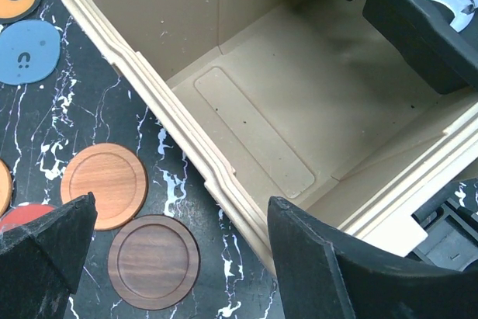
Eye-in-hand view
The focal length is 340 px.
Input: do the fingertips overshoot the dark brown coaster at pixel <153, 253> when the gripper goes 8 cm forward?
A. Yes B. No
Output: A
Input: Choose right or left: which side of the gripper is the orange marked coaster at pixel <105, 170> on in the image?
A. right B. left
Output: B
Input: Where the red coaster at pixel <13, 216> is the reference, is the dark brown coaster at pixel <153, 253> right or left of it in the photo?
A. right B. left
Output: A
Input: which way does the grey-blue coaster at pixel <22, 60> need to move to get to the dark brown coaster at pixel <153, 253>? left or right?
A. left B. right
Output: B
